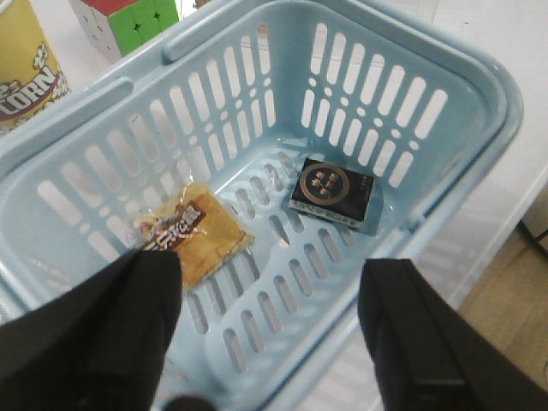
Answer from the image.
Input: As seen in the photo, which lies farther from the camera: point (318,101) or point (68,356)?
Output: Point (318,101).
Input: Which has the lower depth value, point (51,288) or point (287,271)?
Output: Point (51,288).
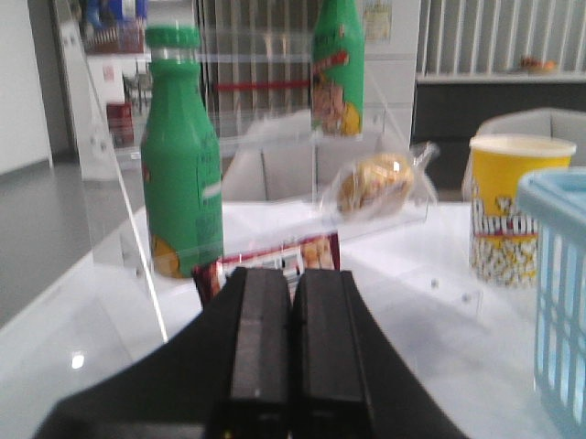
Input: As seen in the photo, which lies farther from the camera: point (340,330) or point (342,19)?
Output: Point (342,19).
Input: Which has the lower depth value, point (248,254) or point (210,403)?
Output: Point (210,403).
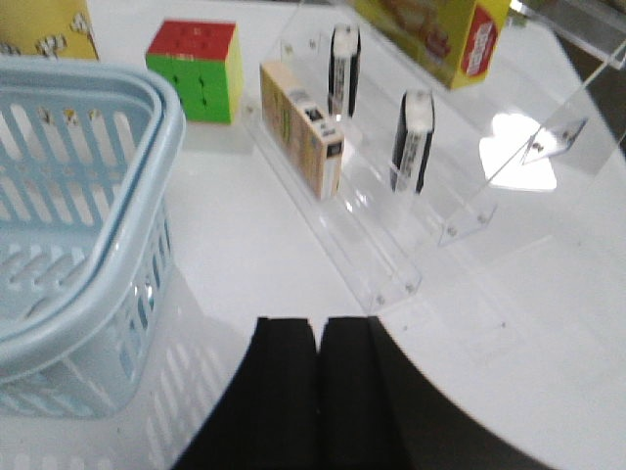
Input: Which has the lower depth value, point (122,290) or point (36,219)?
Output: Point (122,290).
